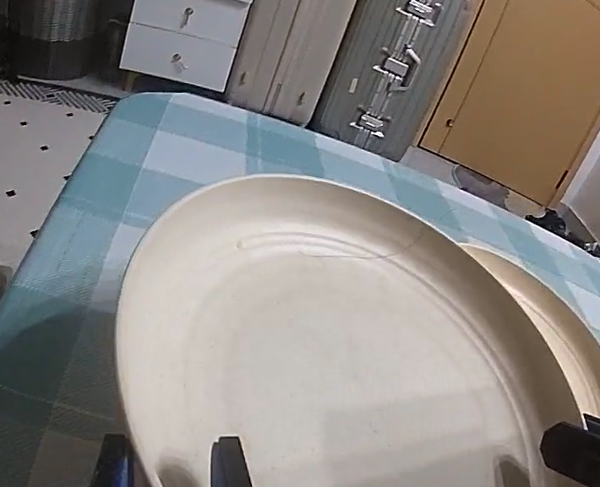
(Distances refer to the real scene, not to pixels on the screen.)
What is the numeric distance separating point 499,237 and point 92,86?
1735mm

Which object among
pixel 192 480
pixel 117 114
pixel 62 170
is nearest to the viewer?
pixel 192 480

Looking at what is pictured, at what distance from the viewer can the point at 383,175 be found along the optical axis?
1.958 feet

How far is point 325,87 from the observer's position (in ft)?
6.206

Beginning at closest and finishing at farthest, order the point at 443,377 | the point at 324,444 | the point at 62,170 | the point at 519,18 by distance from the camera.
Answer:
the point at 324,444 → the point at 443,377 → the point at 62,170 → the point at 519,18

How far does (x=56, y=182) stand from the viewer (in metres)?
1.277

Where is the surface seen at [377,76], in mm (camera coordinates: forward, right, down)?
(1844, 308, -617)

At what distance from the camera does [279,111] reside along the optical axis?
192.2 centimetres

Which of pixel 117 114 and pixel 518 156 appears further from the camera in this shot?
pixel 518 156

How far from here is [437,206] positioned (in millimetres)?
598

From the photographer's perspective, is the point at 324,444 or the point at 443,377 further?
the point at 443,377

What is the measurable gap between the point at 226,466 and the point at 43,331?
0.590ft

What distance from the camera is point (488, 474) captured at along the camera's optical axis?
177mm

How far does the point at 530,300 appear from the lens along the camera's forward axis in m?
0.456

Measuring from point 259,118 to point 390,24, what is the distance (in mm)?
1368

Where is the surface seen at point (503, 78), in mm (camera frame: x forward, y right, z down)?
(2401, 1065, -840)

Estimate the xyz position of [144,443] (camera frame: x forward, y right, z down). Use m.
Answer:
(0.127, -0.040, 0.054)

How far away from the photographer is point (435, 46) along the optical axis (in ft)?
5.815

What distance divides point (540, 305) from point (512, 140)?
2.394 metres

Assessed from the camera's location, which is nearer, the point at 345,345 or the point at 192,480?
the point at 192,480

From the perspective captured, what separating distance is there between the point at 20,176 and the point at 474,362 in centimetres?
132.6

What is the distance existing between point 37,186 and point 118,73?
2.890ft

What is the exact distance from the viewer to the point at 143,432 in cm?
12.9
